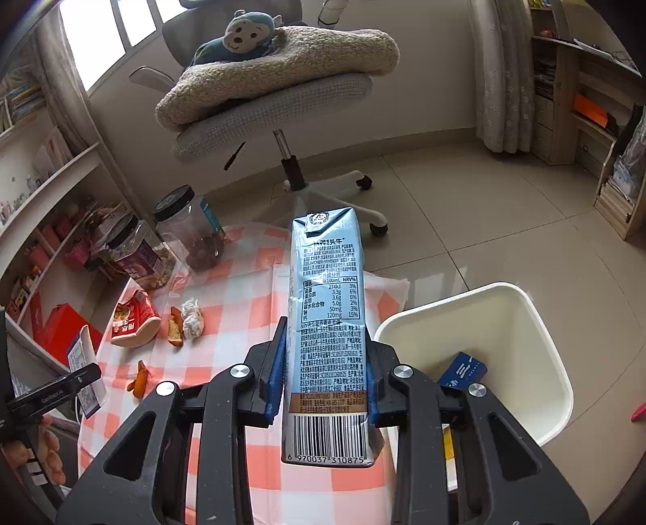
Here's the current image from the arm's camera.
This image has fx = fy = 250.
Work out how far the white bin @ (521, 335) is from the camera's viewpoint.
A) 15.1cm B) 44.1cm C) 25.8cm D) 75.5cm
C
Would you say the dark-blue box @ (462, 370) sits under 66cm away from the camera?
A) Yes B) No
A
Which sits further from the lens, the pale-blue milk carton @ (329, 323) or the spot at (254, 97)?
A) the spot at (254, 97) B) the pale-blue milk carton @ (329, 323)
A
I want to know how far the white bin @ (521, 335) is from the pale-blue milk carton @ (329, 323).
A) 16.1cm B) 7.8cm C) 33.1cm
C
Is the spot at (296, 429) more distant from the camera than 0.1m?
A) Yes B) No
B
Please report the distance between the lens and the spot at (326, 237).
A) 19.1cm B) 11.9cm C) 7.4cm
B
